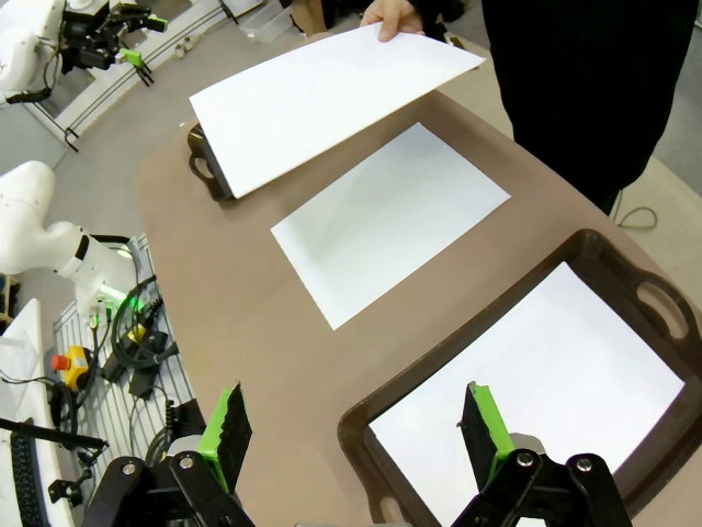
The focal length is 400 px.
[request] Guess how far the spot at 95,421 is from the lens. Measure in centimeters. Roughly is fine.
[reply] 75
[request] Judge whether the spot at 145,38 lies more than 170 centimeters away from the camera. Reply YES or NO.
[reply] YES
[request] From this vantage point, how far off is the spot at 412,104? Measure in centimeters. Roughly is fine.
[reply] 64
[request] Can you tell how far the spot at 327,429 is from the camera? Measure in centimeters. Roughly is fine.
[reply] 45
